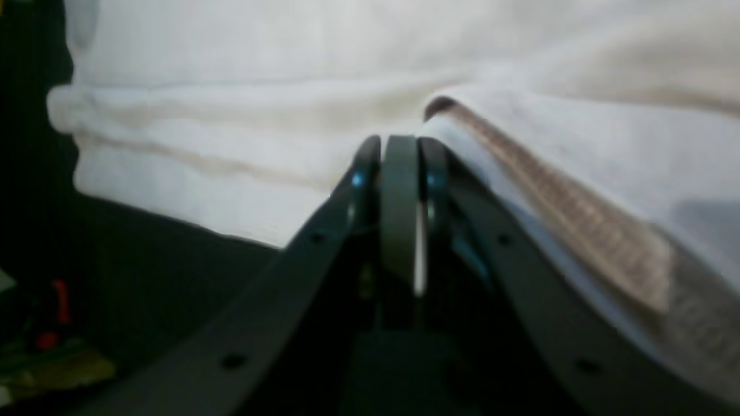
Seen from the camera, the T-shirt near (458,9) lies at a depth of 16.1 centimetres.
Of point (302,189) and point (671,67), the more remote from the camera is point (302,189).
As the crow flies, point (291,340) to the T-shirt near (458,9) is 14.0 centimetres.
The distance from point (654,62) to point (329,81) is 13.7 centimetres.
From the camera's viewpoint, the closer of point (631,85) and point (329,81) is point (631,85).
